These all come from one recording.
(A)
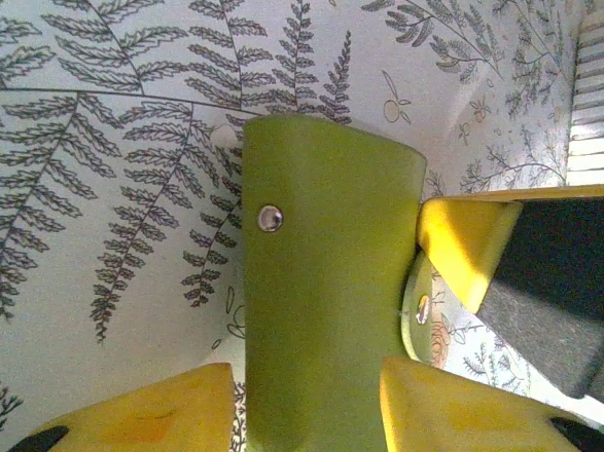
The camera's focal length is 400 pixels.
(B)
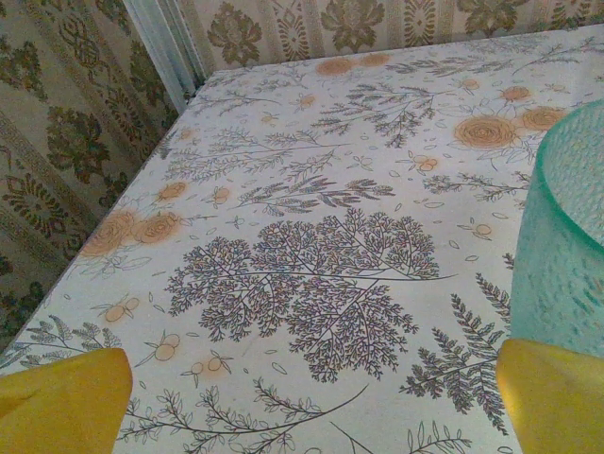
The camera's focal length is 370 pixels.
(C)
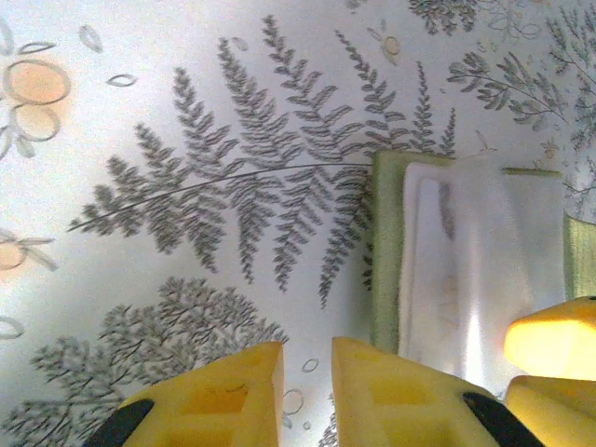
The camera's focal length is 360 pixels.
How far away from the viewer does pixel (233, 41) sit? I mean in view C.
Close to 11.6 cm.
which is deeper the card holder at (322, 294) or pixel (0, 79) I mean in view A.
That would be the card holder at (322, 294).
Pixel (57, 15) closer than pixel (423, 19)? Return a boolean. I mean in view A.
true
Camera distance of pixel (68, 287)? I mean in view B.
Pixel (68, 287) sits about 23.9 cm away.
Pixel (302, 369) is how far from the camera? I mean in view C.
I'd say 12.8 cm.
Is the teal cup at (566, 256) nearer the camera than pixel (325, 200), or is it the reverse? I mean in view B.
Going with the teal cup at (566, 256).
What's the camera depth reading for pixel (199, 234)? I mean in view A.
9.8 cm.
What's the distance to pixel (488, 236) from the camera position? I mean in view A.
The depth is 11.3 cm.
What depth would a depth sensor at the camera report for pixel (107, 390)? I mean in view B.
Around 8.5 cm.
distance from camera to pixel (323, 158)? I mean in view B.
I'd say 27.4 cm.
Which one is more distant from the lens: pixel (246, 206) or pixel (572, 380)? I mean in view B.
pixel (246, 206)
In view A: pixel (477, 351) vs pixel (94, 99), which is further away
Looks like pixel (477, 351).
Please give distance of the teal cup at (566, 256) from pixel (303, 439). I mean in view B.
roughly 12.0 cm
